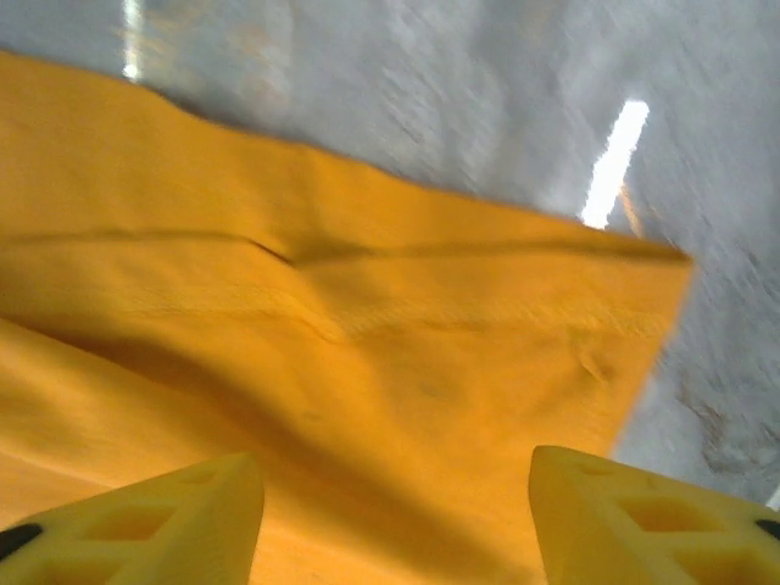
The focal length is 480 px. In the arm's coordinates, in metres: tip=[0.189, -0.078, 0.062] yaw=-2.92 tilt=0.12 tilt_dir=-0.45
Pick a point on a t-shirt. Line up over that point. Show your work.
T-shirt: pixel (366, 340)
Spot straight below the gripper: (410, 349)
Gap right in the image ≈ -0.014 m
Gap up in the image ≈ 0.003 m
Image right, in the arm's axes = (cos(yaw), sin(yaw)) = (cos(-2.92), sin(-2.92)) = (-0.976, -0.220)
Image up, in the arm's axes = (-sin(yaw), cos(yaw)) = (0.220, -0.976)
Move = gap right · image right + gap up · image up = -0.014 · (-0.976, -0.220) + 0.003 · (0.220, -0.976) = (0.014, 0.000) m
New position = tip + move = (0.189, -0.078) + (0.014, 0.000) = (0.203, -0.078) m
Distance to move = √(0.014² + 0.000²) = 0.014 m
Already lined up (within 0.02 m)? 0.014 < 0.02, so yes
